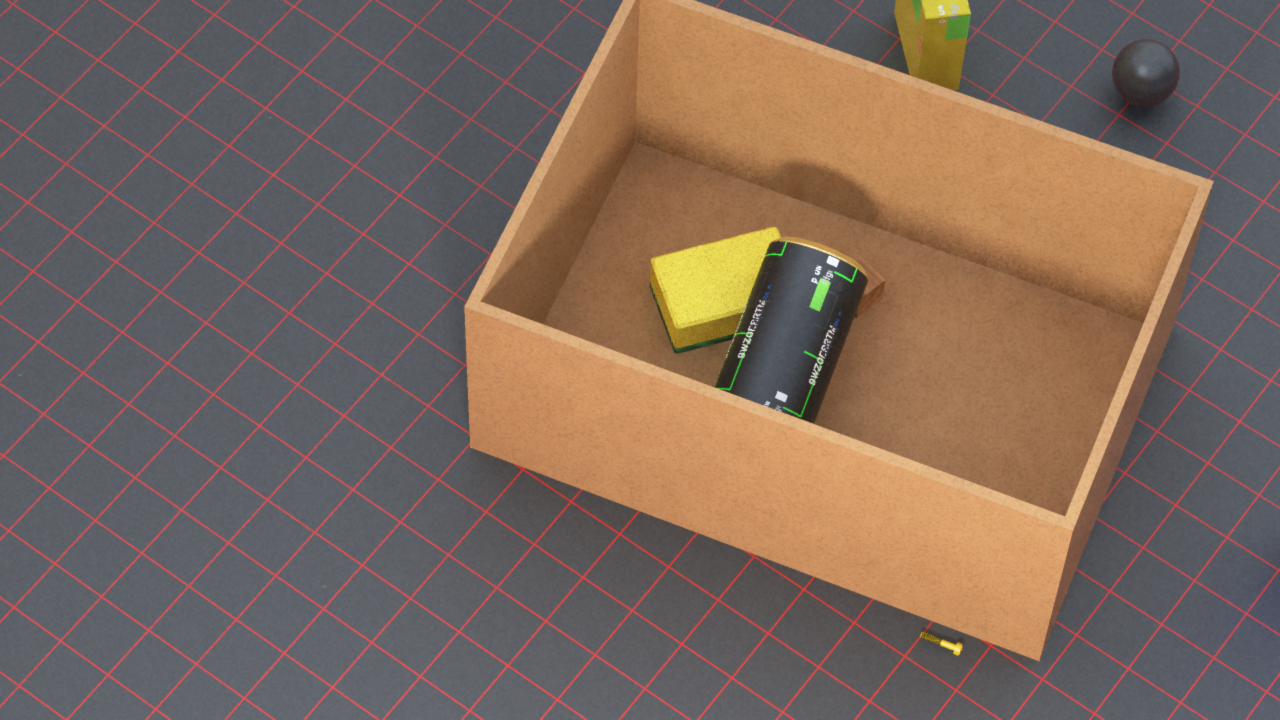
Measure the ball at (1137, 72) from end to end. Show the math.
Real span ≈ 4.4 cm
Edge pixels: (1112, 72), (1179, 72)
Span in pixels = 1179 - 1112 = 67 px
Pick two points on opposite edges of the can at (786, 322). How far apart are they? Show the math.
Real span ≈ 6.5 cm
Edge pixels: (745, 307), (843, 344)
Span in pixels = √((843 - 745)² + (344 - 307)²) = 105 px
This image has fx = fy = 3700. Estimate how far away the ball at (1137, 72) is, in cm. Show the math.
Depth = focal length × real span / span in pixels = 3700 × 4.4 / 67 = 243.0 cm
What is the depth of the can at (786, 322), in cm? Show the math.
Depth = focal length × real span / span in pixels = 3700 × 6.5 / 105 = 229.0 cm
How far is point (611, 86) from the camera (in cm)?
231.8
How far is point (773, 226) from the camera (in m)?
2.413
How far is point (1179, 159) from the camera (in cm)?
244.9
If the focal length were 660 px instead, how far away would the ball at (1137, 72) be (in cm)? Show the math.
Depth = focal length × real span / span in pixels = 660 × 4.4 / 67 = 43.3 cm
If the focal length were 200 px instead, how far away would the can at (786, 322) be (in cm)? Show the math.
Depth = focal length × real span / span in pixels = 200 × 6.5 / 105 = 12.4 cm
